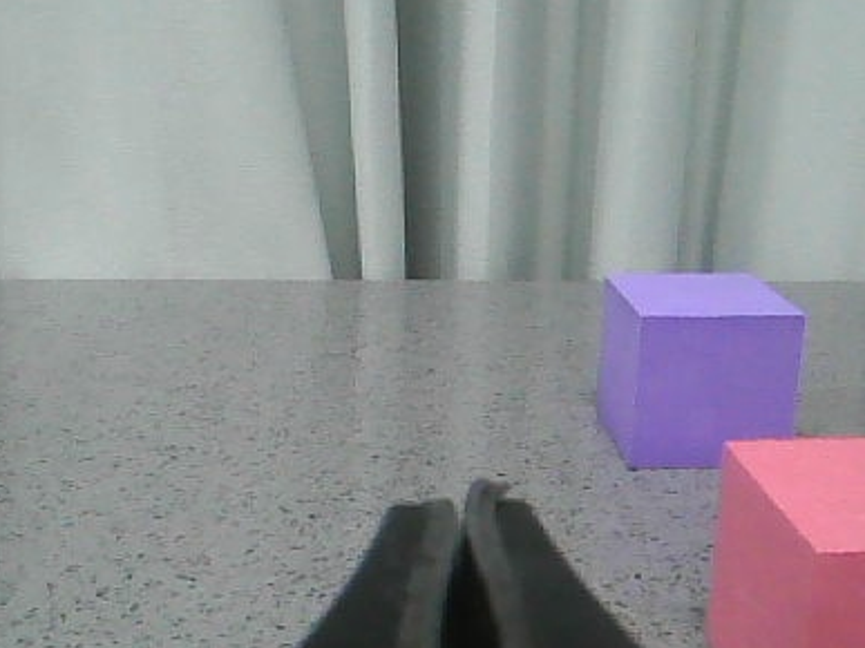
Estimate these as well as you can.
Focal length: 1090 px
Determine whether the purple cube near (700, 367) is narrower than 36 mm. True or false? False.
